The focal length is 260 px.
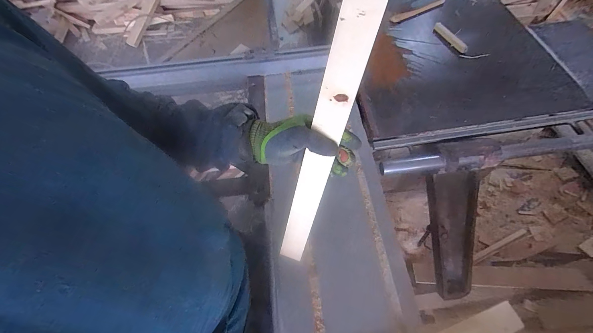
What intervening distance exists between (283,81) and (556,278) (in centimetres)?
156.6

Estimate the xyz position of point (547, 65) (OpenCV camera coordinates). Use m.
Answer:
(0.959, -0.389, 0.998)

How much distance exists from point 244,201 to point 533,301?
4.515 ft

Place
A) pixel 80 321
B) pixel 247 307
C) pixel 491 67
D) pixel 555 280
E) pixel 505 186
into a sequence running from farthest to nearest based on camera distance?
pixel 505 186
pixel 555 280
pixel 491 67
pixel 247 307
pixel 80 321

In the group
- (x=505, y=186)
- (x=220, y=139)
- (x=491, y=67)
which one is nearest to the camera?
(x=220, y=139)

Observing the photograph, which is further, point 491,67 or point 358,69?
point 491,67

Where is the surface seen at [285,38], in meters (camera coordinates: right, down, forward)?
(-0.054, -0.654, 1.330)

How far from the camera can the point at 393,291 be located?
0.58 m

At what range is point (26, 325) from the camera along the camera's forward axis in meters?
0.15

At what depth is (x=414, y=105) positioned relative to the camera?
86.0 centimetres

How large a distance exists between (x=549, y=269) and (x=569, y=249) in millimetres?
512

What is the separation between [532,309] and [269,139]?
58.33 inches

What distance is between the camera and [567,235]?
65.12 inches

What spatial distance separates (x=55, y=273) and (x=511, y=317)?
76.3 centimetres

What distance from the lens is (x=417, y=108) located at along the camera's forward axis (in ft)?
2.81

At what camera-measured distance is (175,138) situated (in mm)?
413

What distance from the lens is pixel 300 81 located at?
947 millimetres

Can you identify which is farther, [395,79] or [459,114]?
[395,79]

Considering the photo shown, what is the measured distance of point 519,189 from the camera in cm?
182.4

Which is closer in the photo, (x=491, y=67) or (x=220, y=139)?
(x=220, y=139)

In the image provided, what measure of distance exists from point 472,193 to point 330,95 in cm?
79.5

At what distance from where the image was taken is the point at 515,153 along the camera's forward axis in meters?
0.83

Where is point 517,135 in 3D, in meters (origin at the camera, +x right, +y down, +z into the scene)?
(0.874, -0.125, 1.034)
